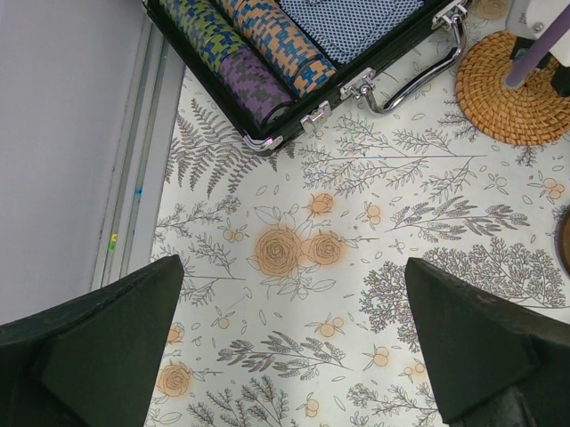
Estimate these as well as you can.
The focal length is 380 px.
Input: Distance from the jaw tips to the black case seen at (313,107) along the approach axis?
Output: 18.7 cm
Input: Left/right offset of the woven coaster seen at (525,116) with respect to the end effector?
Output: Right: 19.0 cm
Input: left or right to line up w/ the black case?
Output: Right
Input: How much more must the gripper move forward for its fingers to be level with the woven coaster seen at (525,116)?
Output: 18.5 cm
